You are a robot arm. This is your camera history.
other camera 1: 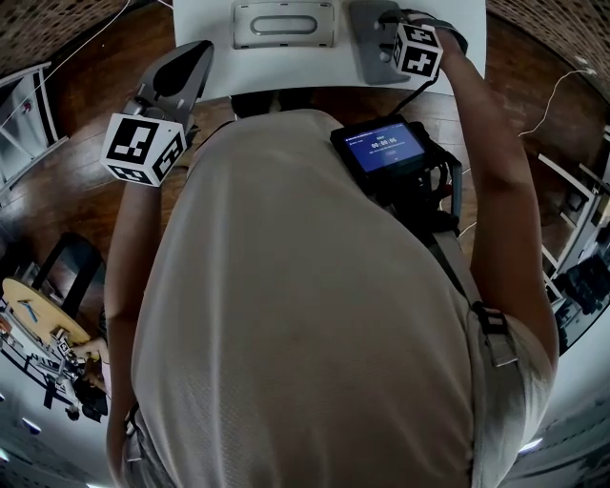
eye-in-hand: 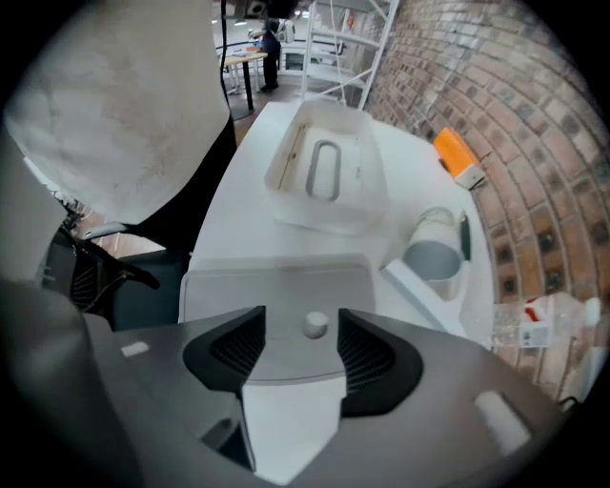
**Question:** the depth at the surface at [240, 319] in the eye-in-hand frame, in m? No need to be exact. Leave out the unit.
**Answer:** 0.07

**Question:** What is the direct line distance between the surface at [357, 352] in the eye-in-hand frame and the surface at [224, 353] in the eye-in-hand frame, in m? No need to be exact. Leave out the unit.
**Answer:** 0.07

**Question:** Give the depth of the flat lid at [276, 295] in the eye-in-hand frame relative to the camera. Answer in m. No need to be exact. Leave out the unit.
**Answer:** 0.15

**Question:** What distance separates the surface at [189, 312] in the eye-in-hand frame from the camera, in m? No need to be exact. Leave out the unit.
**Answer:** 0.14

